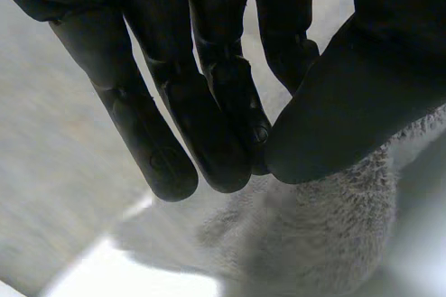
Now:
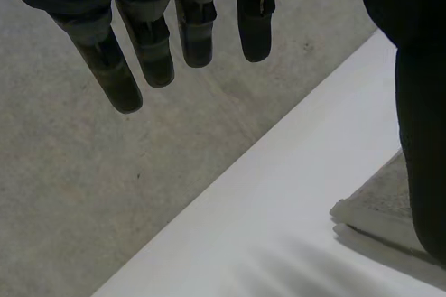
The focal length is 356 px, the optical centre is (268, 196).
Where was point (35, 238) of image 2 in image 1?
[47, 175]
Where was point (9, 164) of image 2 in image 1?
[18, 98]
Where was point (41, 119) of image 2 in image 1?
[48, 51]
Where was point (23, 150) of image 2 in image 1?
[31, 83]
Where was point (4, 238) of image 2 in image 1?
[16, 174]
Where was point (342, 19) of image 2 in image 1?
out of view
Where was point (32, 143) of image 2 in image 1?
[41, 76]
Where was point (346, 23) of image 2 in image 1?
out of view
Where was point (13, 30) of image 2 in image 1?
out of view
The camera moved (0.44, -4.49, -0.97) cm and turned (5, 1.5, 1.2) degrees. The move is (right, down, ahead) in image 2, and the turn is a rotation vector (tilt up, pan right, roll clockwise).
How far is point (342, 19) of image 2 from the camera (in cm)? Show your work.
Same point in image 1: out of view, so can't triangulate
Estimated depth ≈ 73.7 cm
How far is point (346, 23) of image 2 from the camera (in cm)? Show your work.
Same point in image 1: out of view, so can't triangulate
Estimated depth ≈ 74.3 cm
